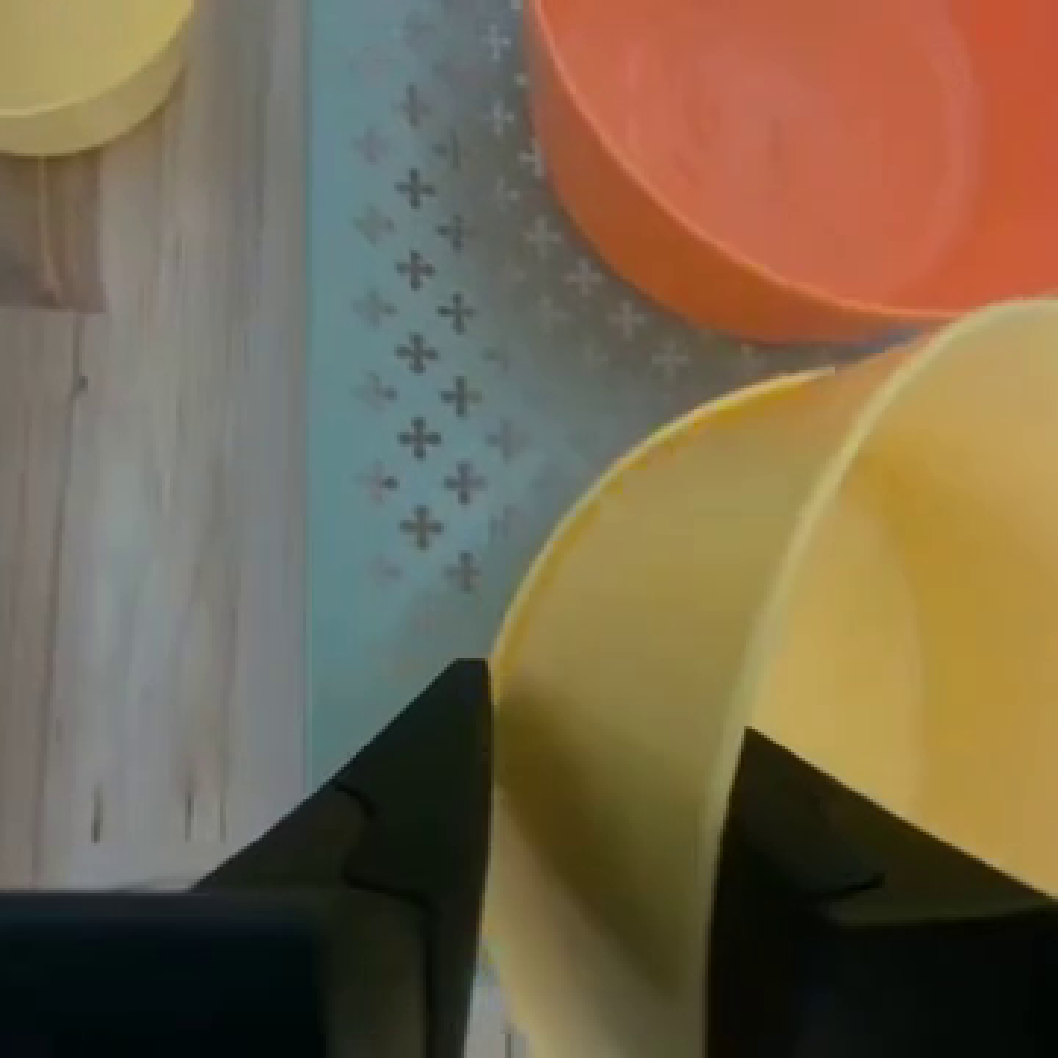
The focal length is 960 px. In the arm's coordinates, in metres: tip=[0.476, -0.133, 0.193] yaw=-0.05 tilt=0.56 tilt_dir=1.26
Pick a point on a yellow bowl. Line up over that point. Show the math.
Yellow bowl: at (36, 74)
Where the gripper would land: (555, 701)
Error right in the image ≈ -0.121 m
Error up in the image ≈ 0.201 m
Image right, in the arm's axes = (cos(yaw), sin(yaw)) = (cos(-0.05), sin(-0.05)) = (0.999, -0.050)
Image up, in the arm's axes = (-sin(yaw), cos(yaw)) = (0.050, 0.999)
Move = error right · image right + error up · image up = -0.121 · (0.999, -0.050) + 0.201 · (0.050, 0.999) = (-0.111, 0.207) m
Target = tip + move = (0.476, -0.133) + (-0.111, 0.207) = (0.365, 0.074) m
Length of the move = √((-0.111)² + 0.207²) = 0.235 m
Already lined up (within 0.02 m)? 0.235 ≥ 0.02, so no
